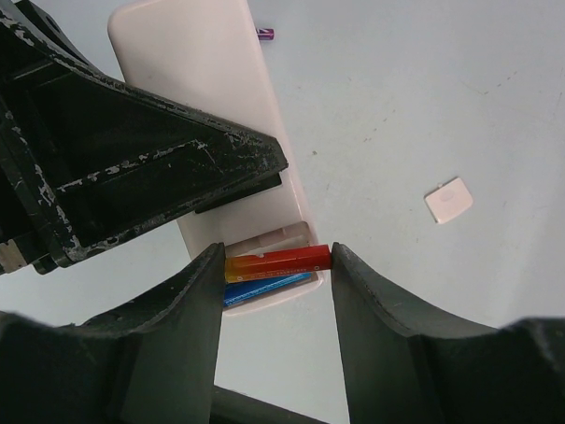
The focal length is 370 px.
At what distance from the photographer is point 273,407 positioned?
366 millimetres

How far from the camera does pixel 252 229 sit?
6.07 inches

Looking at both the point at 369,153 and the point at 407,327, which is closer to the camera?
the point at 407,327

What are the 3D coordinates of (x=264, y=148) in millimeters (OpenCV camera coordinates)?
(-6, -23, 134)

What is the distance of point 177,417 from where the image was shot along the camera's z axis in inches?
3.25

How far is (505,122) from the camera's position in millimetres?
405

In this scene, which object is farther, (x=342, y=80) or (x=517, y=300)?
(x=517, y=300)

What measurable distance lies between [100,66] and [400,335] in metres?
0.364

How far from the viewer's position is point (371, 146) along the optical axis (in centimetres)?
37.9

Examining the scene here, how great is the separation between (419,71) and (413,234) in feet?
0.573

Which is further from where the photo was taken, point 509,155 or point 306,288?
point 509,155

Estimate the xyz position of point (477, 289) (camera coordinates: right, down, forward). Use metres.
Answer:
(0.215, 0.086, 0.400)

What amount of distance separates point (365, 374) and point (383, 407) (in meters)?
0.013

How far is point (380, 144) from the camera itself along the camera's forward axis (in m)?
0.381

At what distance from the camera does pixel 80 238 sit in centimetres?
12.0

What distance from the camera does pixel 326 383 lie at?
0.372 m

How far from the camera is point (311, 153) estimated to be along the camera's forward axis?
36.8cm

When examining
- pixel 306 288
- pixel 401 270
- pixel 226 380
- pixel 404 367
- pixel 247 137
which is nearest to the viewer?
pixel 404 367

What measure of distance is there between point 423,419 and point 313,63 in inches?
14.11

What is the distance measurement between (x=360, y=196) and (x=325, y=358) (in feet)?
0.554

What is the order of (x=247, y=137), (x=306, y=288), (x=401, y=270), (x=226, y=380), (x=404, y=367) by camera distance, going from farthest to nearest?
(x=401, y=270), (x=226, y=380), (x=306, y=288), (x=247, y=137), (x=404, y=367)

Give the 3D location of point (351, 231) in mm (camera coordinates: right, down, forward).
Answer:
(71, 20, 376)

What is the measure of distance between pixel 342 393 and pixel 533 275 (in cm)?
25.5
